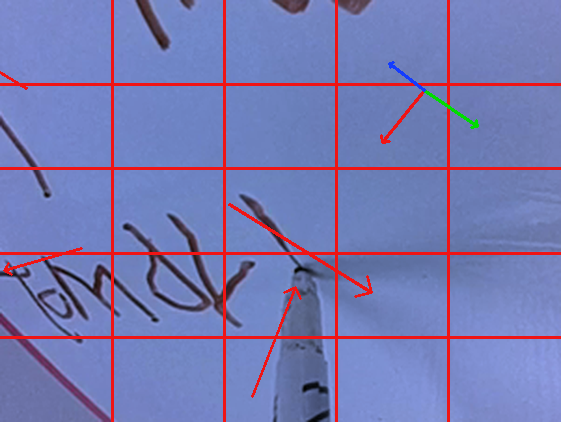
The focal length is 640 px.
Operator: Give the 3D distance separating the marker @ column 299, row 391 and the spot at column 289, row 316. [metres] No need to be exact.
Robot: 0.03 m
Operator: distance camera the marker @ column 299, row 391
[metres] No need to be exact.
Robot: 0.11 m
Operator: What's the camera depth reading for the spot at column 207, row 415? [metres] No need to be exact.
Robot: 0.23 m
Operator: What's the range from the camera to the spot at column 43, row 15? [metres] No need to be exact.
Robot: 0.12 m
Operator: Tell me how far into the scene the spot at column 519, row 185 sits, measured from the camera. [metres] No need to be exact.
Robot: 0.11 m
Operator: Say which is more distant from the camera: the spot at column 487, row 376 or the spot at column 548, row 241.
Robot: the spot at column 487, row 376
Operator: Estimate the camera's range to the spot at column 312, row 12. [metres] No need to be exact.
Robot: 0.10 m
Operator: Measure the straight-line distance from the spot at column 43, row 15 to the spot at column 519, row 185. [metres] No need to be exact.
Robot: 0.10 m
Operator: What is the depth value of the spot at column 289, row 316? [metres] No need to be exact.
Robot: 0.14 m
